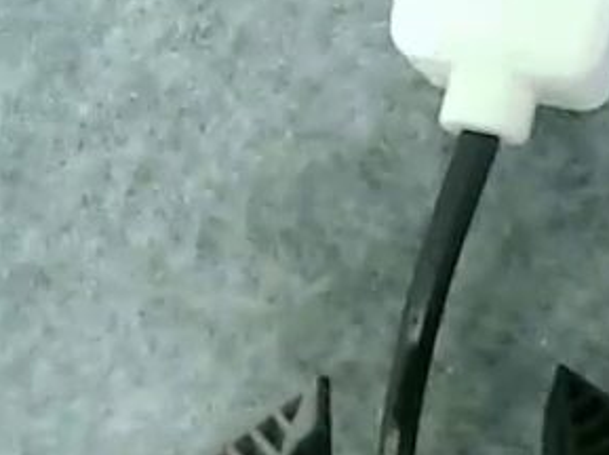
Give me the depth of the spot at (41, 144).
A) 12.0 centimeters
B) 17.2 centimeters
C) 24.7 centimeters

B

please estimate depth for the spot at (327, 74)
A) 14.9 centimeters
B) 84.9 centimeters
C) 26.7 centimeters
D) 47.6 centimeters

A

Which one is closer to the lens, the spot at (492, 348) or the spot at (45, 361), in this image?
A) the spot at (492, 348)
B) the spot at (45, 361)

A

